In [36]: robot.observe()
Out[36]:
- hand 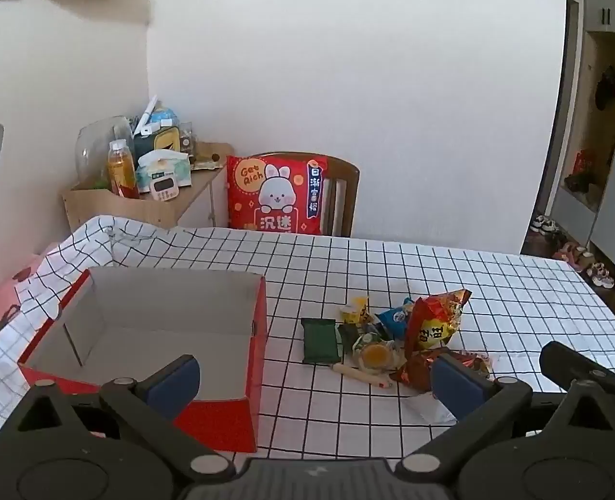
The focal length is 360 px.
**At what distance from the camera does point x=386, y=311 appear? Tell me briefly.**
Approximately 58.1 cm.

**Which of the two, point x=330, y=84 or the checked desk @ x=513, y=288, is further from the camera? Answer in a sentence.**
Point x=330, y=84 sits farther back.

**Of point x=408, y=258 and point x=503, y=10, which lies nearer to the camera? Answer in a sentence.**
I'd say point x=408, y=258.

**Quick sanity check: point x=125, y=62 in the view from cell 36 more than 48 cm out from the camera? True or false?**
True.

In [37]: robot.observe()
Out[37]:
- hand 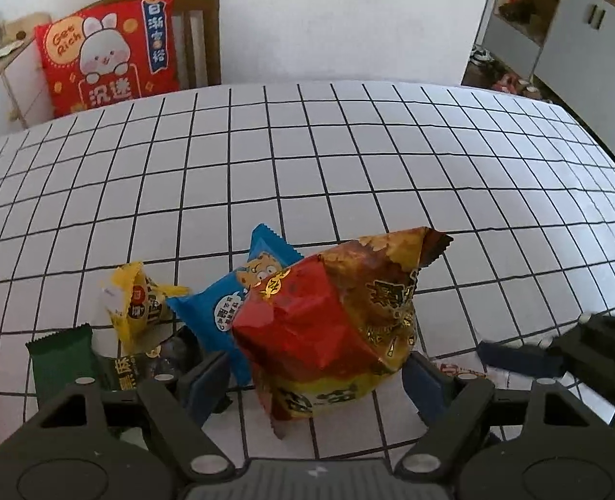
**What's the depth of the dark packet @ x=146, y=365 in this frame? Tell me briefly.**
Roughly 16.3 cm.

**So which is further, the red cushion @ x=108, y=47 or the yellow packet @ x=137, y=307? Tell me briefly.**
Farther: the red cushion

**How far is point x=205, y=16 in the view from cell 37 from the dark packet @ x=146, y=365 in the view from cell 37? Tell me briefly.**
Around 84.7 cm.

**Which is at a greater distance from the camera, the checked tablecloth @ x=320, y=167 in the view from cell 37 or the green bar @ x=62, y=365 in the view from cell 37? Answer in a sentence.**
The checked tablecloth lies farther out.

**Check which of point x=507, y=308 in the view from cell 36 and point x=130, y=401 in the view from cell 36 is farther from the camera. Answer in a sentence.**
I think point x=507, y=308 in the view from cell 36.

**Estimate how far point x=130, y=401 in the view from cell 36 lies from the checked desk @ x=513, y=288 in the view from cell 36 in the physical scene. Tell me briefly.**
Roughly 73.2 cm.

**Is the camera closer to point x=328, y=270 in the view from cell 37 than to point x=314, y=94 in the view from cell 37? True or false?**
True.

